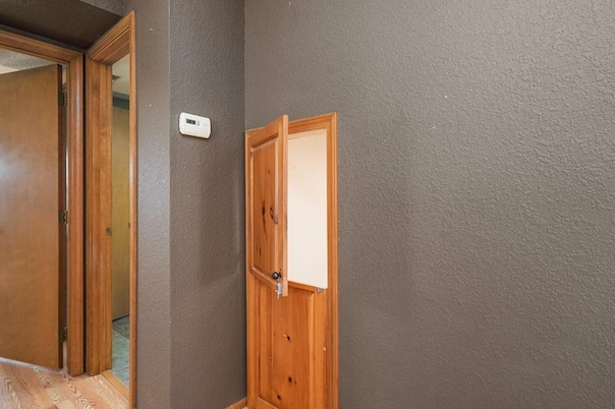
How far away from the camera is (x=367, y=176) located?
5.12 ft

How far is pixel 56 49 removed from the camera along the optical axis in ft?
7.30

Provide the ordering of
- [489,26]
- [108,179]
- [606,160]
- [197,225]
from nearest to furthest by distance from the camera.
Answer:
1. [606,160]
2. [489,26]
3. [197,225]
4. [108,179]

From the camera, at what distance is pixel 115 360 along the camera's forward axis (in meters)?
2.64

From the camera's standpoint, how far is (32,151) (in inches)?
97.0

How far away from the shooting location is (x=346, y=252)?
165 centimetres

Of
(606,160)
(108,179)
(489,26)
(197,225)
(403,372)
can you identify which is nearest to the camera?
(606,160)

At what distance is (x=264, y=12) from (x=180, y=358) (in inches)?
78.6

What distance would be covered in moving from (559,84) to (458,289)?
0.81 metres

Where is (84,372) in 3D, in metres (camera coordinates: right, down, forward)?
(-1.63, 1.22, 2.42)

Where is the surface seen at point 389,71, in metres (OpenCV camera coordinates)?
(0.37, -0.60, 1.50)

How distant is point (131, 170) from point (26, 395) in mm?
1666

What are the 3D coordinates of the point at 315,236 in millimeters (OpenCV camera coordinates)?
(62, 265, 2767)

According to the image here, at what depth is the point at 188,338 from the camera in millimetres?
1774

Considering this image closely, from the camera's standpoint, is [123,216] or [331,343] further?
[123,216]

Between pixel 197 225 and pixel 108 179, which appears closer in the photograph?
pixel 197 225

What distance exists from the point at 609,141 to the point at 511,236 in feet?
1.35

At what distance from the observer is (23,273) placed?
8.20ft

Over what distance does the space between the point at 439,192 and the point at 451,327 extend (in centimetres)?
55

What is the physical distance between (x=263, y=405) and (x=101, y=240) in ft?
5.22

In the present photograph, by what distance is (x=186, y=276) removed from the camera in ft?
5.77

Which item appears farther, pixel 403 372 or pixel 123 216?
pixel 123 216

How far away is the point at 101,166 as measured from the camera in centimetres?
239
